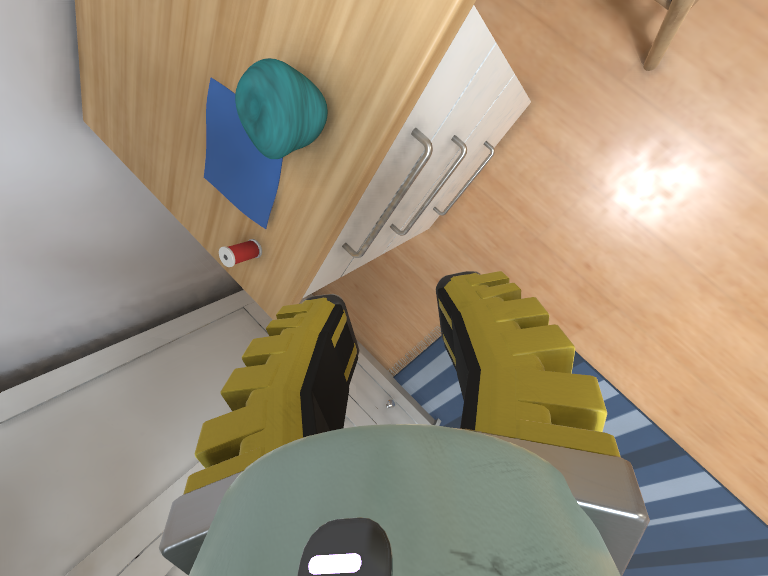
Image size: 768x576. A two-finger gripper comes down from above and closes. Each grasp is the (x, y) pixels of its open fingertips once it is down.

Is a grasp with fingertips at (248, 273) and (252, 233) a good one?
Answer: Yes

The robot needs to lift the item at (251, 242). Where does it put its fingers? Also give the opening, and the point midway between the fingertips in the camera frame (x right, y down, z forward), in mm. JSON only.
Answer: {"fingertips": [[239, 234], [252, 267]], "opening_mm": 48, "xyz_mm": [-192, -51, 420]}

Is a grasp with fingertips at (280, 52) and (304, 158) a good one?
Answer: Yes

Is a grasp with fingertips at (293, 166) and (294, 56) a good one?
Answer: Yes

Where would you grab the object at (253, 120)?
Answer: [[283, 54], [285, 163]]

